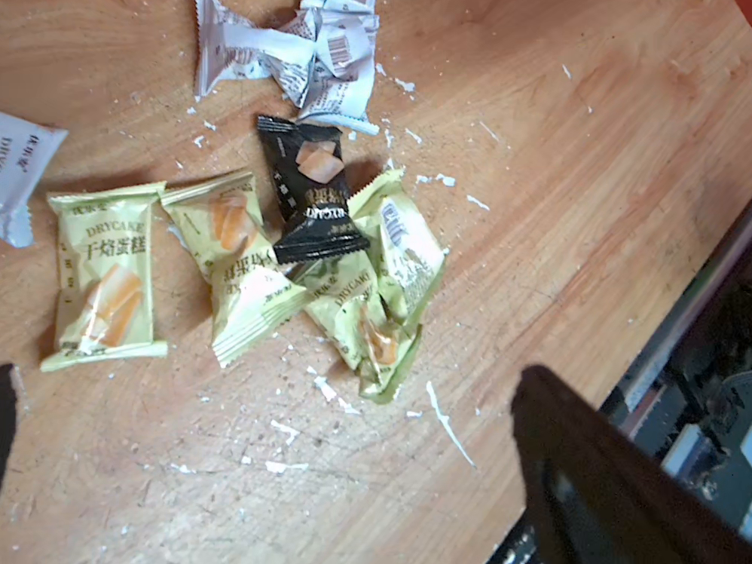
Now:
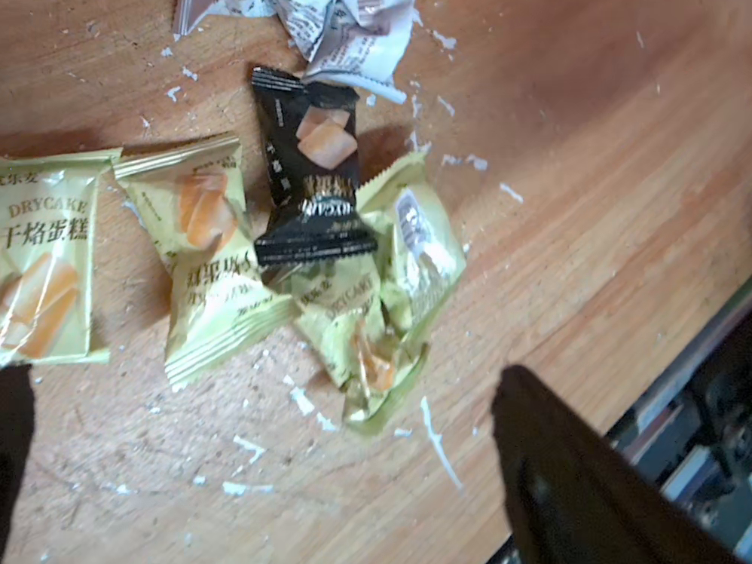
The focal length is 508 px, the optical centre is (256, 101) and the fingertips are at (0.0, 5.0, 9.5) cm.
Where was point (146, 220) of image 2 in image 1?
[187, 237]
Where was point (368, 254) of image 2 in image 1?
[363, 251]
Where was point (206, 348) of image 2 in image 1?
[243, 332]
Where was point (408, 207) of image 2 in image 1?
[391, 212]
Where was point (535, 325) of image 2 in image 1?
[516, 315]
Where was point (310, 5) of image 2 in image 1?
[296, 64]
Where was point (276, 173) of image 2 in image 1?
[283, 195]
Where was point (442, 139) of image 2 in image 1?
[414, 162]
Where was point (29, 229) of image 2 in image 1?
[103, 245]
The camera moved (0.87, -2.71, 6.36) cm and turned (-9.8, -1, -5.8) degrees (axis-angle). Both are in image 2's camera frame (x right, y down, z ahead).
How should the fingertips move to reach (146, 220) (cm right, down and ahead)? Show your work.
Match in image 1: (187, 237)
Lens distortion: small
Corrected for the turn = (187, 237) rotated by (9.8, 1, 5.8) degrees = (189, 140)
Shift in y = 140 − 220 = -80 px
Pixels from centre = 140 − 101 = 39 px
Depth = (focal length × move down − pixels from centre × move ahead) / shift = (508 × (-2.71) − 39 × 6.36) / (-80) = (-1376.68 − 248.04) / (-80) = -1624.72 / (-80) = 20.3 cm
Right of the camera ≈ -4.4 cm
Down from the camera ≈ 4.5 cm
Offset = (right, down, depth) − fingertips = (-4.4, 4.5, 20.3) − (0.0, 5.0, 9.5) = (-4.4, -0.5, 10.8) cm
Between the fingers? no
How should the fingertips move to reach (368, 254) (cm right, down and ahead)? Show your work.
Match in image 1: (363, 251)
Lens distortion: small
Corrected for the turn = (363, 251) rotated by (9.8, 1, 5.8) degrees = (357, 171)
Shift in y = 171 − 254 = -83 px
Pixels from centre = 171 − 101 = 70 px
Depth = (focal length × move down − pixels from centre × move ahead) / shift = (508 × (-2.71) − 70 × 6.36) / (-83) = (-1376.68 − 445.2) / (-83) = -1821.88 / (-83) = 22.0 cm
Right of the camera ≈ 4.8 cm
Down from the camera ≈ 6.2 cm
Offset = (right, down, depth) − fingertips = (4.8, 6.2, 22.0) − (0.0, 5.0, 9.5) = (4.8, 1.2, 12.5) cm
Between the fingers? no
